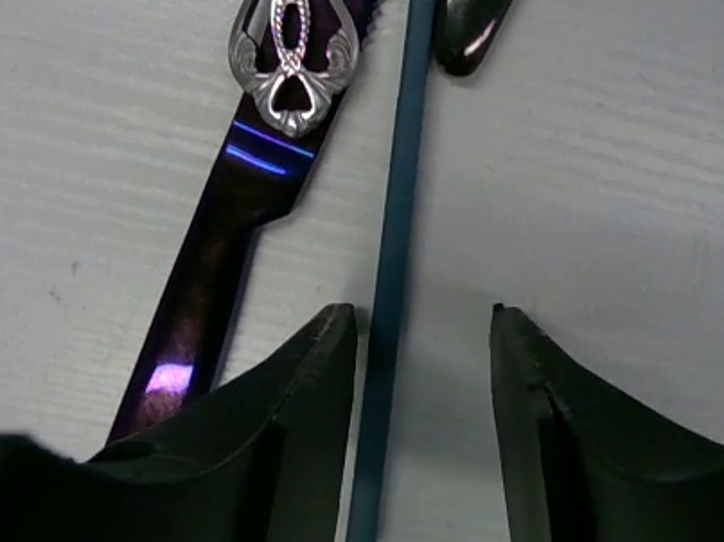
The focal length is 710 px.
Prompt: How far away does the point at [399, 155] sit from the point where this was shot? Tell me briefly.
Response: Roughly 0.141 metres.

Prompt: Distance of the spot at pixel [376, 293] from the lens? Tell me briefly.
Response: Its depth is about 0.149 metres.

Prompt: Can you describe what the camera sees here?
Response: Two dark gripper fingers reach in from the bottom over a pale, faintly streaked surface. A long, thin blue-teal strip runs between them, and to its left is a shiny dark knife-like utensil with a purple sheen and a silver ornamental piece lying over it. The rounded tip of another dark, glossy object shows at the top edge.

Prompt: From the camera, how far is the spot at pixel [518, 29]? Tell me briefly.
Response: 0.136 metres.

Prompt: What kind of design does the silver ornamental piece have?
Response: Openwork with leafy scrolls and a braided-looking loop

Prompt: Need depth of the spot at pixel [645, 200] from the camera. Tell me briefly.
Response: Close to 0.140 metres.

